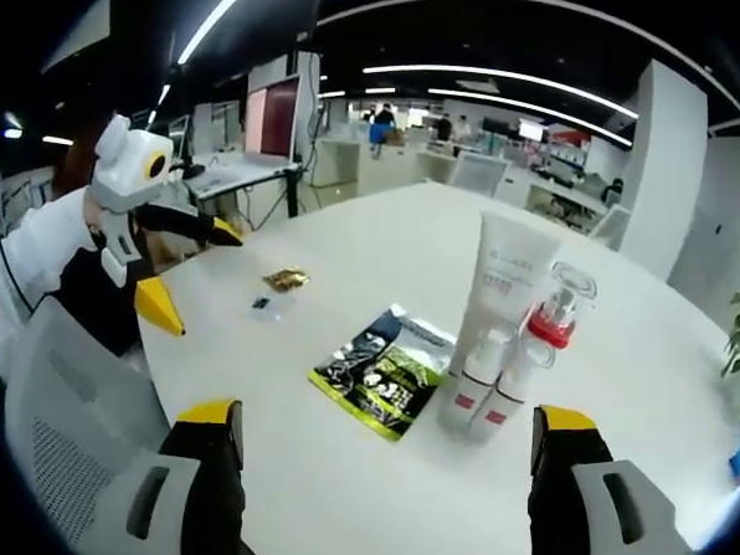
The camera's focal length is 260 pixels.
the tall white tube at pixel x=510, y=281 distance to camera (cm) = 16.7
the point at x=514, y=484 depth value (cm) = 15.5
measured depth of the point at x=292, y=481 (cm) = 16.6
the crumpled gold wrapper at pixel x=287, y=278 camera distance (cm) = 41.9
the white table at pixel x=378, y=237 ↔ the tall white tube at pixel x=510, y=281 distance (cm) = 41.4
